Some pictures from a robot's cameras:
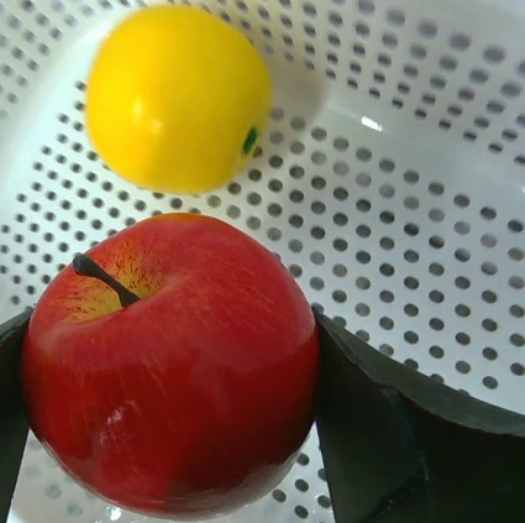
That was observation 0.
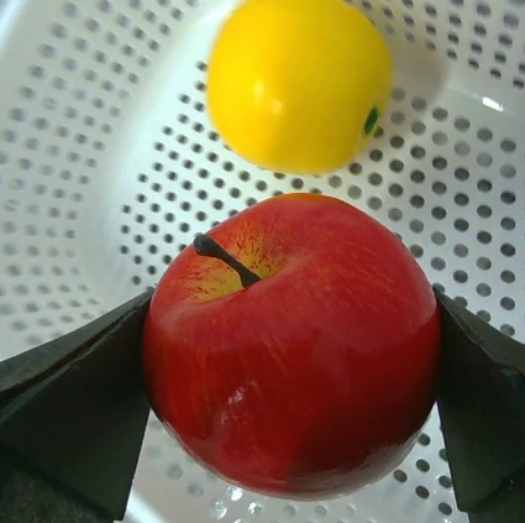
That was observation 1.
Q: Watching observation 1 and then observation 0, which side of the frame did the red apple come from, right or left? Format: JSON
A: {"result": "right"}
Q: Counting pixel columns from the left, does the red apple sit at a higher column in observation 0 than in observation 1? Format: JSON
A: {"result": "no"}
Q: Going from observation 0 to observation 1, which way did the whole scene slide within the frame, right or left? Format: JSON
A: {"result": "right"}
